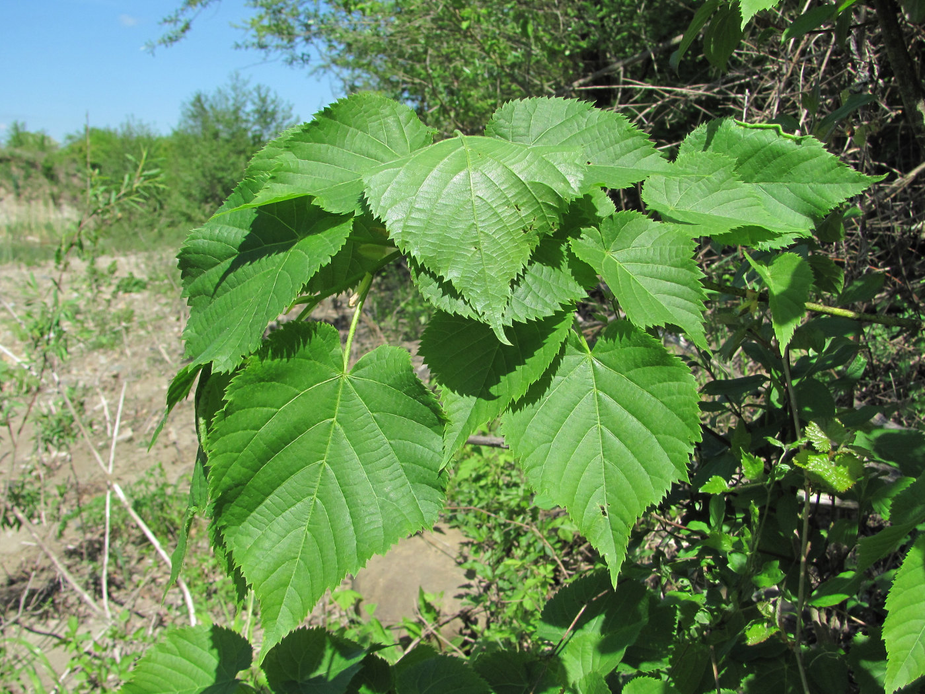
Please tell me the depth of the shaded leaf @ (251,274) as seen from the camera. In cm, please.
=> 32.7 cm
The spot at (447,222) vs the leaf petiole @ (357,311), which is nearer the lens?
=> the spot at (447,222)
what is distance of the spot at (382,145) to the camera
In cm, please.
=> 33.2 cm
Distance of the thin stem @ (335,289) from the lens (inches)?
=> 13.2 in
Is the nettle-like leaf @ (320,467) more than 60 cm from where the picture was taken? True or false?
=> false
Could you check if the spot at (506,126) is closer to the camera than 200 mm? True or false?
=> false
